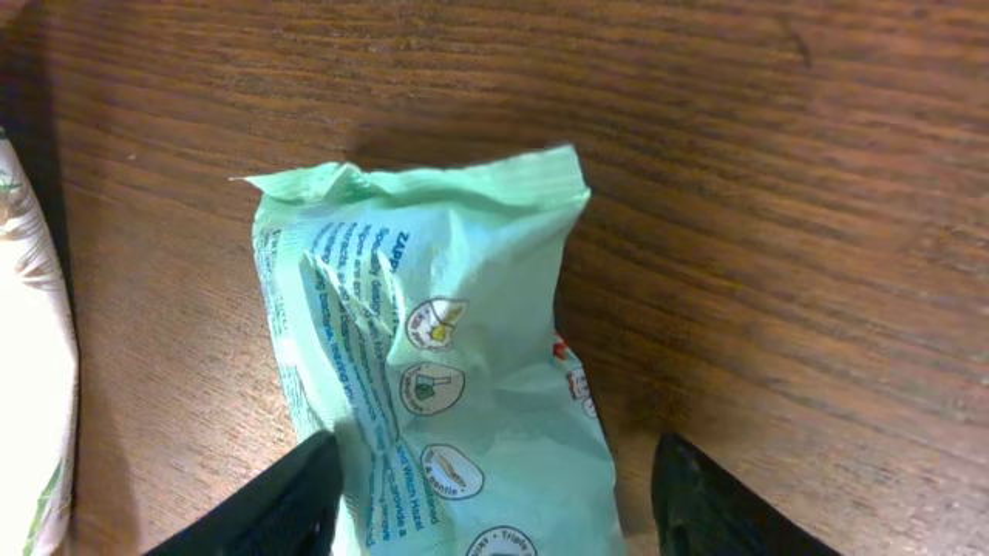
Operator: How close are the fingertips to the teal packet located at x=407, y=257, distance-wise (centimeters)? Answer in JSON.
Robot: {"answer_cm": 4.4}
